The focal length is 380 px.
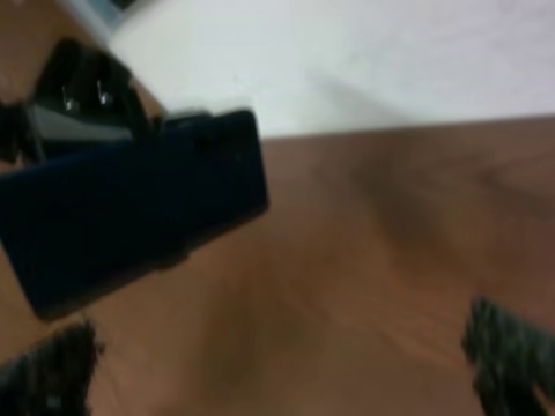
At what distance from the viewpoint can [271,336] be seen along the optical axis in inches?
20.17

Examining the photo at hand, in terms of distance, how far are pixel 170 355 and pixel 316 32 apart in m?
0.552

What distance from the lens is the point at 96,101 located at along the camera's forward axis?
230mm

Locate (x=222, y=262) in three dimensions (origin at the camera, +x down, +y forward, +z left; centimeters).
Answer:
(9.9, 67.2, 9.9)

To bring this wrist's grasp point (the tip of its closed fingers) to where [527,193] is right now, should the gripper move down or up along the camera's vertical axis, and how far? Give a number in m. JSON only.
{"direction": "up", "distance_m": 0.051}

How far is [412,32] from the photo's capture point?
0.490m

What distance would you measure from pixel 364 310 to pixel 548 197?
241mm

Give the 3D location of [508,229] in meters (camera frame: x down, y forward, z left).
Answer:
(0.024, 0.425, -0.258)

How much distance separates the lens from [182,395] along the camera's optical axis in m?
0.533

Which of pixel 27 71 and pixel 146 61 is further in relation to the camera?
pixel 27 71

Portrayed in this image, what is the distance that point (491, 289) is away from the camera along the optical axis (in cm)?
39.5

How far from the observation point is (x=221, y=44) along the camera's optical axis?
2.250 ft

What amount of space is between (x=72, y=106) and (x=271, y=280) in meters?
0.417

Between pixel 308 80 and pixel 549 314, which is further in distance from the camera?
pixel 308 80

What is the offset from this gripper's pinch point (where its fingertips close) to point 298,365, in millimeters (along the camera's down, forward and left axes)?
(160, 367, -30)

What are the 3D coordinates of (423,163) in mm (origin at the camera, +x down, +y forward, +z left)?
(-66, 557, -214)

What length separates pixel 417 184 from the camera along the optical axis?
1.762 feet

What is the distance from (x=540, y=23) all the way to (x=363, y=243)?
0.320 metres

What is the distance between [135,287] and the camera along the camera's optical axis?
78.1 centimetres

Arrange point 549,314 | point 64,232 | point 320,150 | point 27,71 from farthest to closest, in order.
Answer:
point 27,71 > point 320,150 > point 549,314 > point 64,232

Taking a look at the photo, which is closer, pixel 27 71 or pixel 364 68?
pixel 364 68

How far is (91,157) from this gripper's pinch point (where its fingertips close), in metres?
0.143

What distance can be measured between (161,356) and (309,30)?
0.566 m

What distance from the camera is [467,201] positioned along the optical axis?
475 mm

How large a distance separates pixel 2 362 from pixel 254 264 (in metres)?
0.661

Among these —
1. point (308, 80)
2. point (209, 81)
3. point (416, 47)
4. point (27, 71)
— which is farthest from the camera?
point (27, 71)

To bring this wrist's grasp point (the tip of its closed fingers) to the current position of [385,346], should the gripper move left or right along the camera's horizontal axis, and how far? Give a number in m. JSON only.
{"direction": "right", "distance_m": 0.123}
